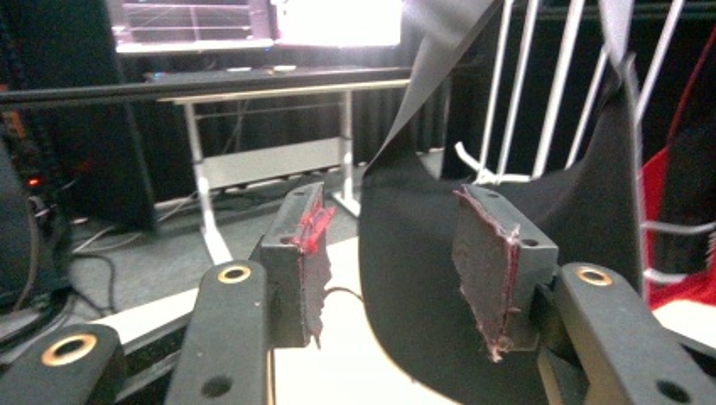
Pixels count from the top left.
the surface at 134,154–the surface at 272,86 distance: 0.69 m
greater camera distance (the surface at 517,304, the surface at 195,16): the surface at 195,16
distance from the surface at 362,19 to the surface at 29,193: 1.60 m
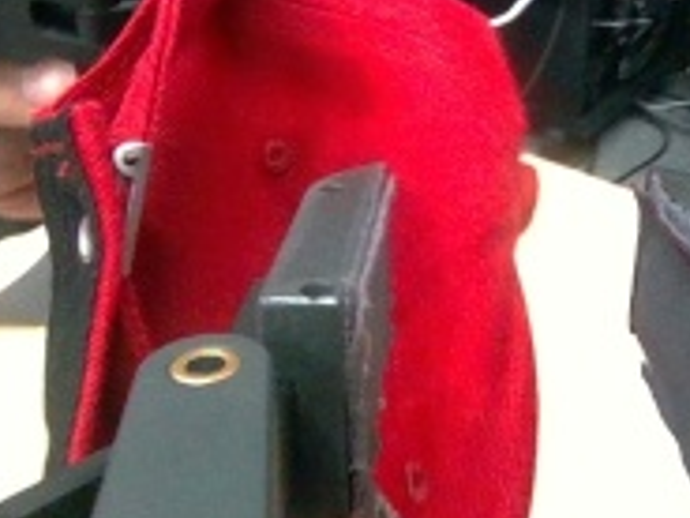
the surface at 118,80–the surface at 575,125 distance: 1.81 m
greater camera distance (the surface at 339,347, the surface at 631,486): the surface at 631,486
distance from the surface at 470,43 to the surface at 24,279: 0.46 m
